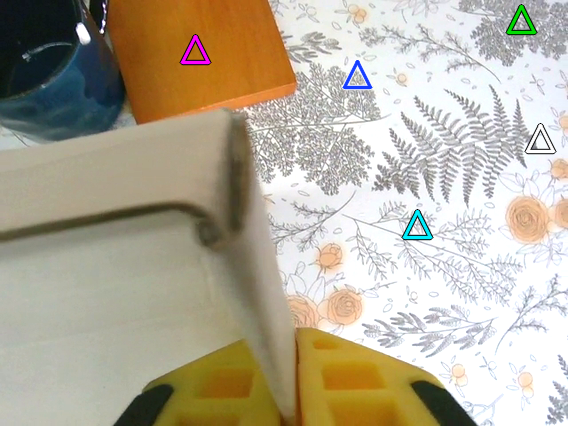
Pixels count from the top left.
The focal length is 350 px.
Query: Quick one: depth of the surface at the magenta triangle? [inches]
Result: around 9.9 inches
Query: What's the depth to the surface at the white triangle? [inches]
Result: around 11.9 inches
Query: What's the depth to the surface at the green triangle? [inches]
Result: around 12.4 inches
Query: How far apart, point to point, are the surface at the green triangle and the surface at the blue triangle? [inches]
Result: around 6.8 inches
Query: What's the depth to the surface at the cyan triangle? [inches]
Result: around 10.9 inches
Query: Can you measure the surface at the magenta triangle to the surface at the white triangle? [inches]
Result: around 11.8 inches
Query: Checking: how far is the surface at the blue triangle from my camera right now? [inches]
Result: around 11.3 inches
